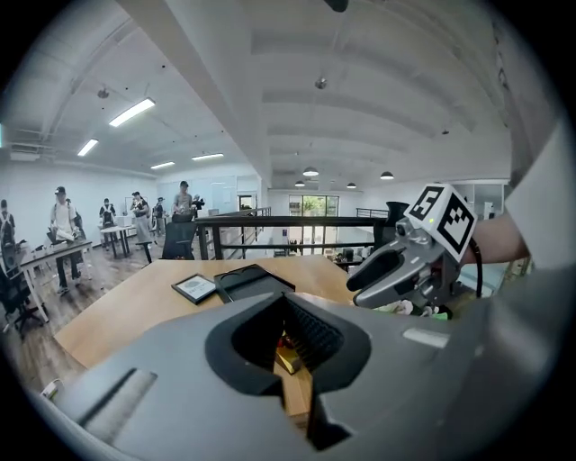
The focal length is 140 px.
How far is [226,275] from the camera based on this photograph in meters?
0.507

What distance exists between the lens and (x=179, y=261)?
0.772 metres

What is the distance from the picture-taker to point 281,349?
272 mm

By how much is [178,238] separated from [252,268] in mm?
1733

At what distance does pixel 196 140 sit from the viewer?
3895 mm

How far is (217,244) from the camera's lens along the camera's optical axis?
3.539 ft

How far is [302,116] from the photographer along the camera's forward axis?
333.0 cm

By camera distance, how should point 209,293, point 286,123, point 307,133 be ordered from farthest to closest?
point 307,133 > point 286,123 > point 209,293

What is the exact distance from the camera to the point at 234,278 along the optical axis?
1.619ft

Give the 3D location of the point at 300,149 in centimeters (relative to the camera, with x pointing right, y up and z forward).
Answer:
(56.8, 343.6, 530.1)

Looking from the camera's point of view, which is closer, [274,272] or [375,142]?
[274,272]

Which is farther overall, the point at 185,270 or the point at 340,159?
the point at 340,159

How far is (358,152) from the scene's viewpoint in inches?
206.53

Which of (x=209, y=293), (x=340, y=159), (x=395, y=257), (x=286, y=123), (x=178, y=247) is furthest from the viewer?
(x=340, y=159)

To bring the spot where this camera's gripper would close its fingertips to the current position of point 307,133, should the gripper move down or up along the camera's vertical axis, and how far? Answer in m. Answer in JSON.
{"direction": "up", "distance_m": 3.461}

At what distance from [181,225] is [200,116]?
11.085ft

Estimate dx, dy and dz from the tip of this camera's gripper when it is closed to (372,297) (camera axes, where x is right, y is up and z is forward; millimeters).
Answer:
(96, -30, 30)

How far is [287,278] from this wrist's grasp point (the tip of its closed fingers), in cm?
57.9

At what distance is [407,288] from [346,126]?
526.3 cm

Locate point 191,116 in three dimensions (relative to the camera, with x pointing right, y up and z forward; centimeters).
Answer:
(-265.0, 313.2, 264.3)

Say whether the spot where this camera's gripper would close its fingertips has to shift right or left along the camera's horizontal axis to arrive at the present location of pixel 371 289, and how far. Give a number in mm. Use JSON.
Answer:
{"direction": "right", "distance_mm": 99}

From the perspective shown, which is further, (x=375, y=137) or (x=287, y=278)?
(x=375, y=137)

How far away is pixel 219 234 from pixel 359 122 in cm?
497.1

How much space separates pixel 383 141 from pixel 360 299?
6.481 meters

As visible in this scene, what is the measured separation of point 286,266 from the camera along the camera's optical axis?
0.789 meters

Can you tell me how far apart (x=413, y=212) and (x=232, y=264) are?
0.864 m

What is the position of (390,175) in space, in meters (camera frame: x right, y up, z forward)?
(4.183, 2.199, 4.519)
